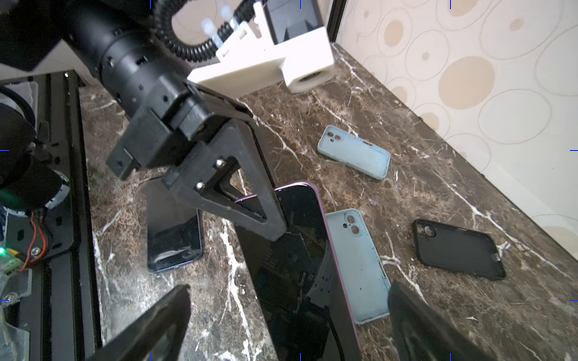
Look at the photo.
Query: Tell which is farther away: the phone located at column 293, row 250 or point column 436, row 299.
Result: Point column 436, row 299.
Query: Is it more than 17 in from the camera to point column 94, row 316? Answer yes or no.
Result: No.
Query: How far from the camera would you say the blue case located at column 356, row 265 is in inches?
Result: 12.2 in.
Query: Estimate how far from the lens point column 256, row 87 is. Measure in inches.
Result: 5.5 in.
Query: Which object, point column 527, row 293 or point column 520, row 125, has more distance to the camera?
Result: Point column 520, row 125.
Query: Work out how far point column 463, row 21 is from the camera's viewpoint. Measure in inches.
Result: 16.6 in.
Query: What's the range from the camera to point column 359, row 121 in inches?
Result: 19.2 in.
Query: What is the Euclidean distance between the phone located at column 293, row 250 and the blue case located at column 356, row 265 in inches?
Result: 8.0 in.
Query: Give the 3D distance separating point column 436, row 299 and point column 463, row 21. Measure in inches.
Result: 20.2 in.
